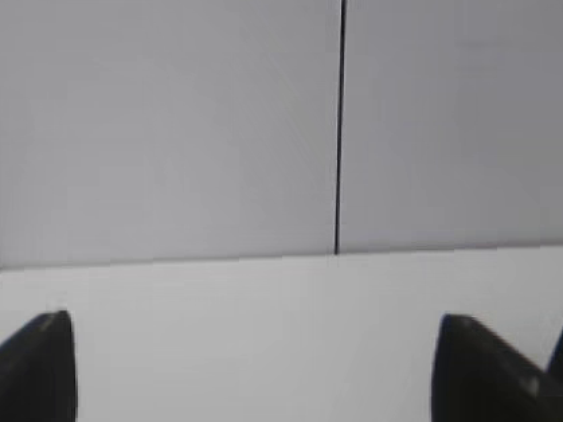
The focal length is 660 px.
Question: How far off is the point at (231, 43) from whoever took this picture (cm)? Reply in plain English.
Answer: The point at (231, 43) is at a depth of 59 cm.

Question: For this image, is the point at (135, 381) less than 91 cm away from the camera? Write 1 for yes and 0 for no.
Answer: 1

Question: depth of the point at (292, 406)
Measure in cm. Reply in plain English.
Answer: Seen from the camera, the point at (292, 406) lies at a depth of 54 cm.

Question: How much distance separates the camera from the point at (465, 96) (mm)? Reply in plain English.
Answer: Seen from the camera, the point at (465, 96) lies at a depth of 627 mm.

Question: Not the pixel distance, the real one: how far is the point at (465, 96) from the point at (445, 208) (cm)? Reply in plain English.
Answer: A string stretched from the point at (465, 96) to the point at (445, 208) would measure 12 cm.

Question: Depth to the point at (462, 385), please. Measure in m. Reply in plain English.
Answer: The point at (462, 385) is at a depth of 0.11 m.

